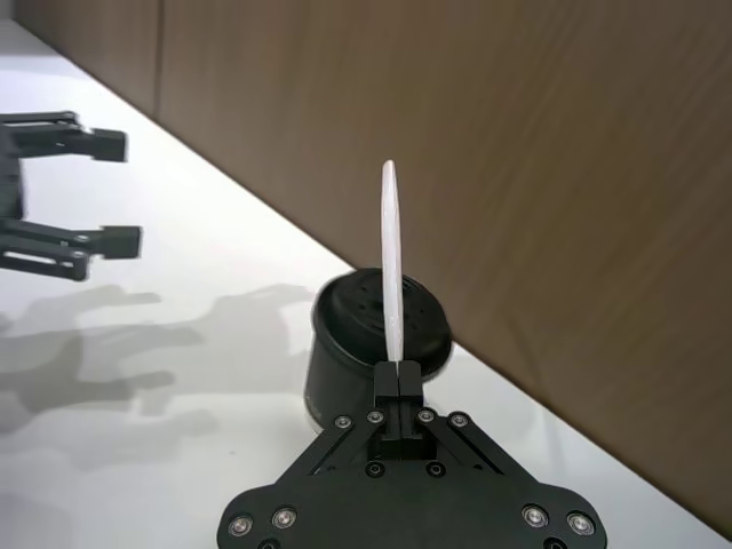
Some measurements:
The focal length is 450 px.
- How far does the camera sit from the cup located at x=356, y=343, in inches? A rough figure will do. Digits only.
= 10
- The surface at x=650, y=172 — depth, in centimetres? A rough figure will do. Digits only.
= 30
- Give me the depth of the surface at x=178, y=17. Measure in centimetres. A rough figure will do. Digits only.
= 46
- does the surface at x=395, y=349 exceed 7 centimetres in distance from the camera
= Yes.
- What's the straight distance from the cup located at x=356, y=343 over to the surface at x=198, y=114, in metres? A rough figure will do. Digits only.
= 0.38
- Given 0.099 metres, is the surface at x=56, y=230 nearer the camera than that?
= No.
